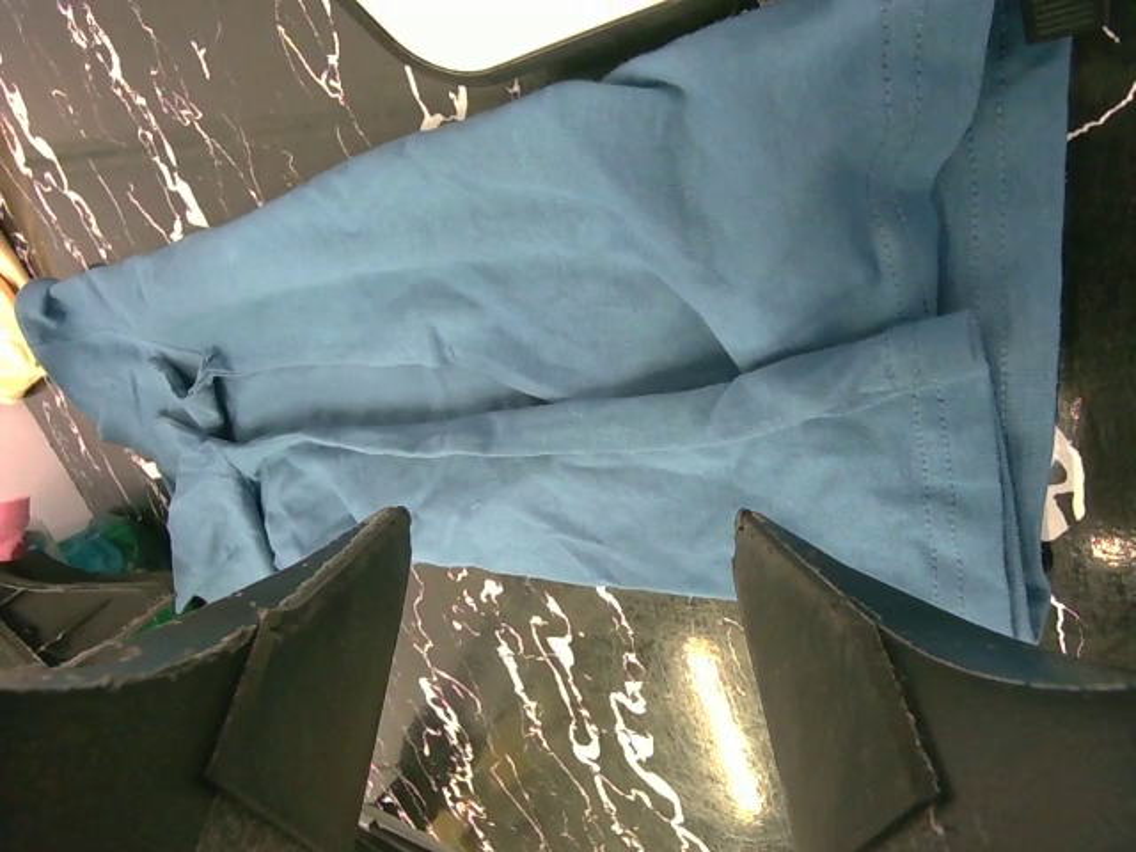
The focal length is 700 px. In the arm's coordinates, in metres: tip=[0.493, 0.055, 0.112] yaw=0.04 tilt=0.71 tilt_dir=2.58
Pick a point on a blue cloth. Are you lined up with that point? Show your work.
Blue cloth: pixel (581, 323)
Where the gripper would land if lowered vertically: (702, 410)
Offset right in the picture ≈ -0.056 m
Offset up in the picture ≈ 0.008 m
Picture right, in the arm's axes = (cos(yaw), sin(yaw)) = (cos(0.04), sin(0.04)) = (0.999, 0.040)
Picture up, in the arm's axes = (-sin(yaw), cos(yaw)) = (-0.040, 0.999)
Move = offset right × picture right + offset up × picture up = -0.056 × (0.999, 0.040) + 0.008 × (-0.040, 0.999) = (-0.056, 0.006) m
Target = tip + move = (0.493, 0.055) + (-0.056, 0.006) = (0.437, 0.061) m
Length of the move = √((-0.056)² + 0.006²) = 0.056 m
Lined up (within 0.02 m)? 0.056 ≥ 0.02, so no
